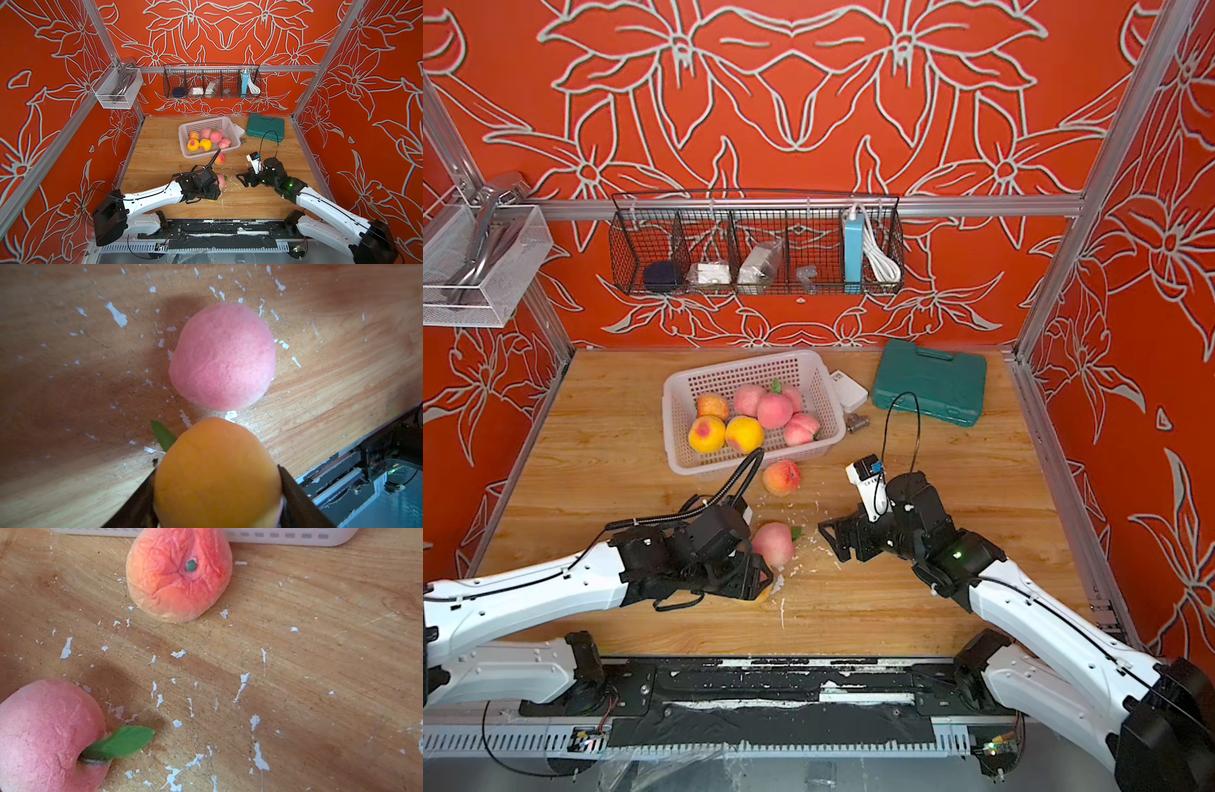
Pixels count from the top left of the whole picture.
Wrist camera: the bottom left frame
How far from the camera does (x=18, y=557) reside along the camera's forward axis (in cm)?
34.5

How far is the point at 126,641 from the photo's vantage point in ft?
0.90

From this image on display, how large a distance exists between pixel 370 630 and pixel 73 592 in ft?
0.79

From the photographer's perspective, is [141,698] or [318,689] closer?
[318,689]

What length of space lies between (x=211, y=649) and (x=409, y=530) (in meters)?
0.15

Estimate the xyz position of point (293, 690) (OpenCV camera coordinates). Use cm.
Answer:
(5.0, 1.8, 23.4)

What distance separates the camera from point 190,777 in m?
0.22

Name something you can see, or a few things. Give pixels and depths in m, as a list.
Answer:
- blushed peach (178, 568): 0.219 m

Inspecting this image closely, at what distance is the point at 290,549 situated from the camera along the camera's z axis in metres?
0.28

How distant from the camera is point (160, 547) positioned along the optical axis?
21.6cm

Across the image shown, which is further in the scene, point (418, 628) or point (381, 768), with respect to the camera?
point (418, 628)

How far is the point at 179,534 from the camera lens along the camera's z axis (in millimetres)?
218

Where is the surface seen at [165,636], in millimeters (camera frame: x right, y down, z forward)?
(-38, -17, 270)

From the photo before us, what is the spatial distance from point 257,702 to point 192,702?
0.04m

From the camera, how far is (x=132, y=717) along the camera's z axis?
0.25m

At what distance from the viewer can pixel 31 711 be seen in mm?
181

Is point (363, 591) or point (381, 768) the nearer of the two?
point (381, 768)

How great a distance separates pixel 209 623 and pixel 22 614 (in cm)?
18.4
